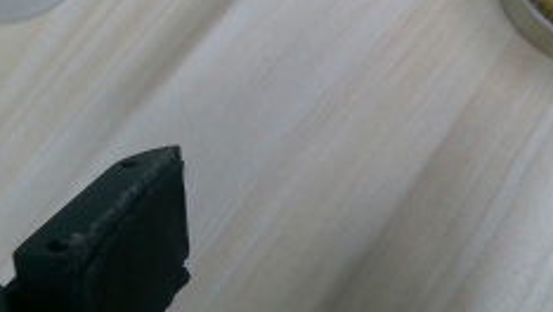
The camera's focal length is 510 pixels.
pixel column 67, row 39 z-depth - 17.6 centimeters
pixel column 350, row 176 z-depth - 15.7 centimeters
pixel column 506, row 91 z-depth - 15.9 centimeters
